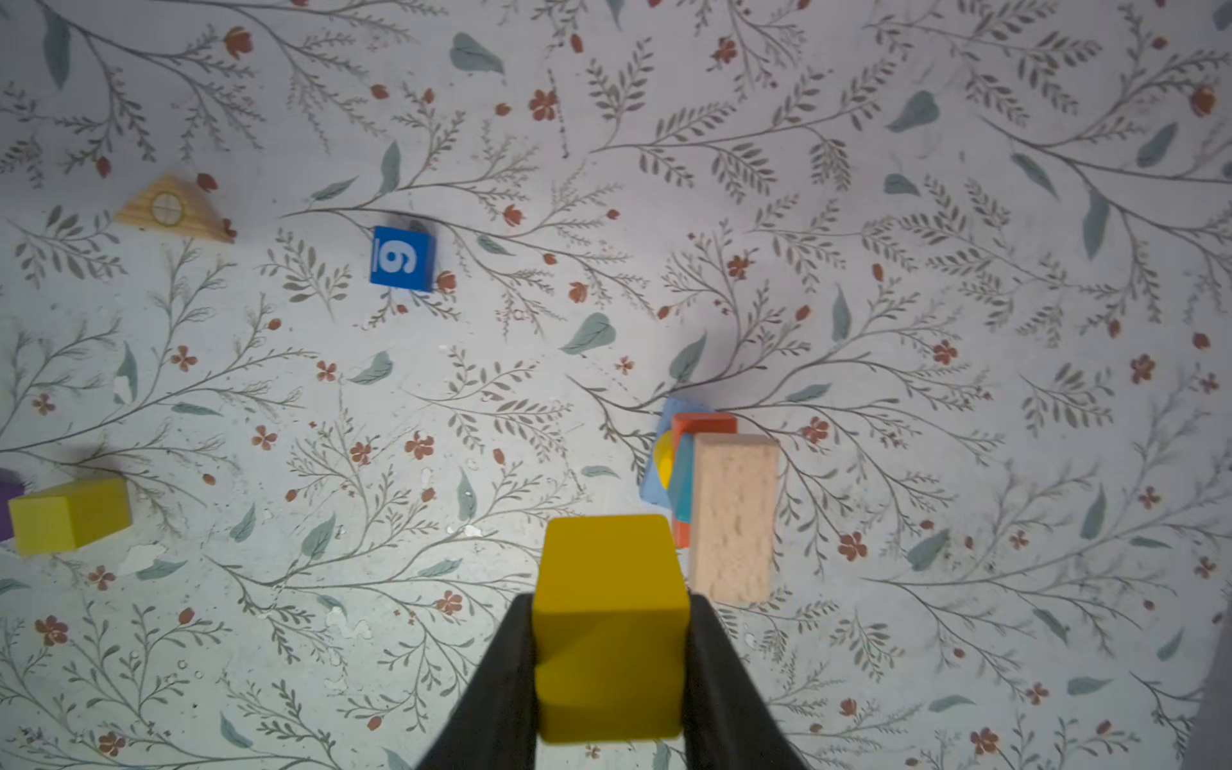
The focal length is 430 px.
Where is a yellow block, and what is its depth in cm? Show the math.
Position in the image: (609, 616)
Opposite edges: (534, 631), (687, 626)
Size in pixels = sqrt((687 - 534)^2 + (631 - 626)^2) = 153 px
Real size ≈ 2.9 cm
Distance = focal length * real size / size in pixels = 430 * 2.9 / 153 = 8.2 cm
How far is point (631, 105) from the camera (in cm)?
24.8
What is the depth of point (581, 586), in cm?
8.5
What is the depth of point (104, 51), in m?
0.238
